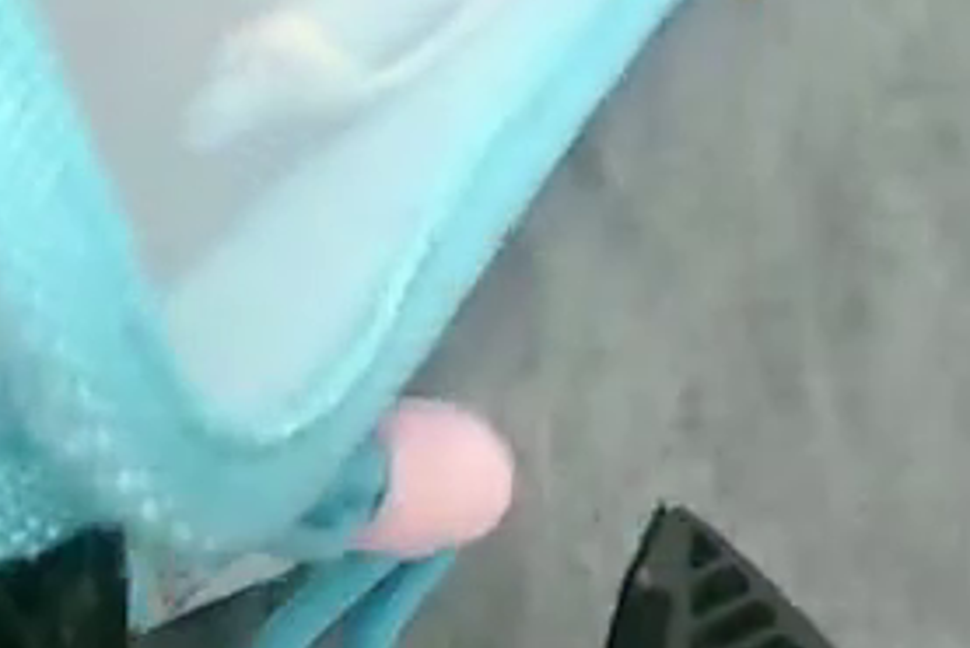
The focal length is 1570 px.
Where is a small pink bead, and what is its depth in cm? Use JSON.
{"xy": [453, 471], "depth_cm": 18.8}
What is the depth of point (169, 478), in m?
0.12
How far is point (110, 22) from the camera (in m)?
0.18
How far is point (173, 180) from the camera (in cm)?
17.7
